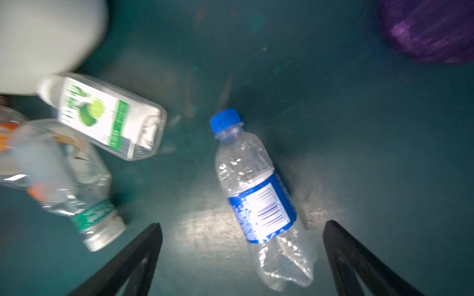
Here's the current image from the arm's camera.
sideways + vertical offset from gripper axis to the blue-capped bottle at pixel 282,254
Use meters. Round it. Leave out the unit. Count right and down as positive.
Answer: (+0.04, +0.06)
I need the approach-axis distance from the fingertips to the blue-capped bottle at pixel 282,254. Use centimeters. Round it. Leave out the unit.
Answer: 2
